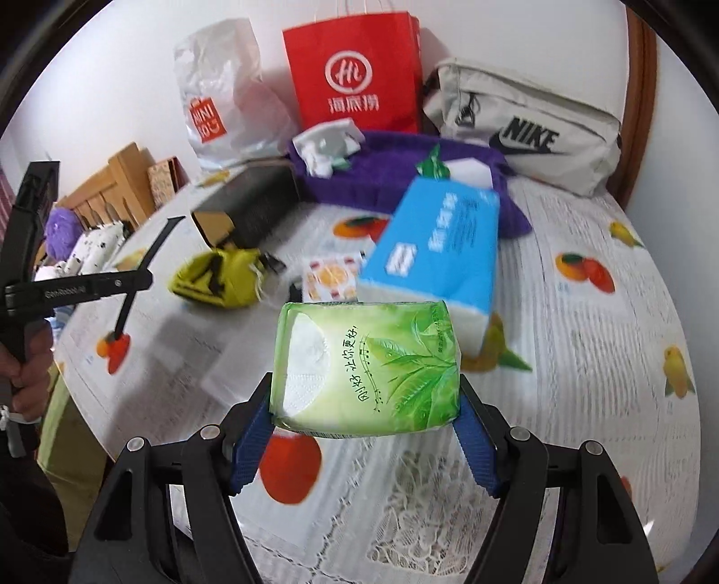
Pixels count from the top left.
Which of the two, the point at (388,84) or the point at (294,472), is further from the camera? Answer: point at (388,84)
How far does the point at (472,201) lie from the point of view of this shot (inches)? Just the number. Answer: 8.5
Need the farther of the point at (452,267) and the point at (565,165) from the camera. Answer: point at (565,165)
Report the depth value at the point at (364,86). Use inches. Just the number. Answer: 14.7
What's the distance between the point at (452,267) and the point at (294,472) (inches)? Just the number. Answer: 6.6
